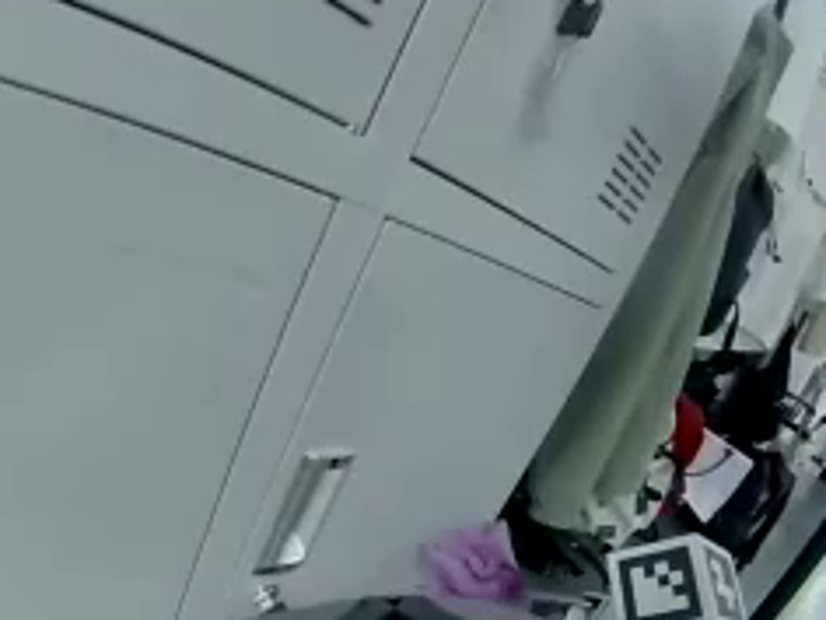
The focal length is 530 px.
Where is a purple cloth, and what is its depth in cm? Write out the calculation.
Position in the image: (470, 562)
Opposite edges: (423, 574), (517, 562)
Size in the image = √((517 - 423)² + (574 - 562)²) = 95 px
True size ≈ 8.0 cm
Depth = focal length · true size / size in the image = 530 · 8.0 / 95 = 44.6 cm
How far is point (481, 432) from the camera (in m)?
0.42
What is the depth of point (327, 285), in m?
0.26
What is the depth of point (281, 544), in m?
0.34
